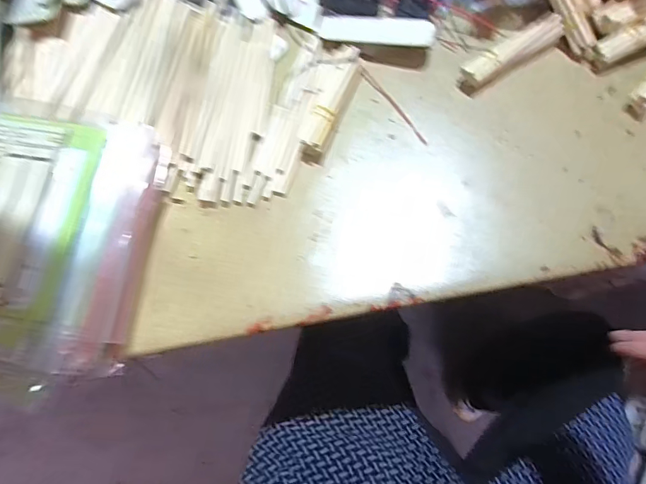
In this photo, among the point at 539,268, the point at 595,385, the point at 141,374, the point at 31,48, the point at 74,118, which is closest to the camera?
the point at 539,268

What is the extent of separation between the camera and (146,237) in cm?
33.6

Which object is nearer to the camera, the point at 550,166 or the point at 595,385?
the point at 550,166

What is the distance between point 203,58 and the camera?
0.400m

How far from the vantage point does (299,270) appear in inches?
13.40

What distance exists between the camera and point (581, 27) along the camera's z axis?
0.368 meters

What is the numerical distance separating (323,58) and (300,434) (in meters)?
0.382

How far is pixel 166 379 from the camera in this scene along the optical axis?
1075 mm

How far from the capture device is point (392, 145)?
373 mm

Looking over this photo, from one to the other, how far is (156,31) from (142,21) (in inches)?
0.55

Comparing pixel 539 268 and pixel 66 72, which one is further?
pixel 66 72

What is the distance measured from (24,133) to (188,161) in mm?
107

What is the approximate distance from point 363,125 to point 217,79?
0.133 metres

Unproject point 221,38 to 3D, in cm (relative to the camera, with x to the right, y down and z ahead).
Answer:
(-8.7, -17.9, 40.7)

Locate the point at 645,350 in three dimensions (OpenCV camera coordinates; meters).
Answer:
(0.208, 0.070, 0.245)

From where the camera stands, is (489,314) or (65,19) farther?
(489,314)

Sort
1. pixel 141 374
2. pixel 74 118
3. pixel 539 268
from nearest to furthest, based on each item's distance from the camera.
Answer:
1. pixel 539 268
2. pixel 74 118
3. pixel 141 374

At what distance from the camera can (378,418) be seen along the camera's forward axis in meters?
0.473

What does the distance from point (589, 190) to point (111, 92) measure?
404 mm

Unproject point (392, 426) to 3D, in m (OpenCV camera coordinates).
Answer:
(0.082, 0.216, 0.468)

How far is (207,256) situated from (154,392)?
86.2 centimetres

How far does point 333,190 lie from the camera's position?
36.4cm

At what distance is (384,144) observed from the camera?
1.229 feet
